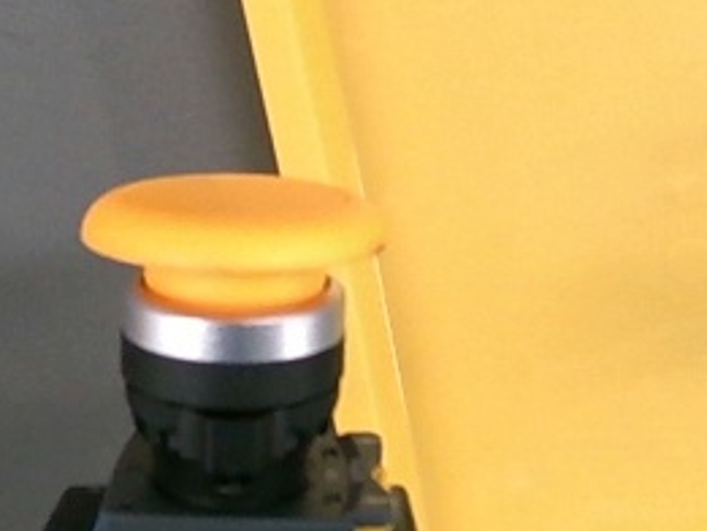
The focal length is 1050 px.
- For this image, determine the depth of pixel [556, 33].
- Approx. 34.3 centimeters.
- What is the depth value of pixel [369, 451]?
- Approx. 14.9 centimeters.
- Pixel [253, 405] nearer to the lens than pixel [648, 480]?
- Yes.
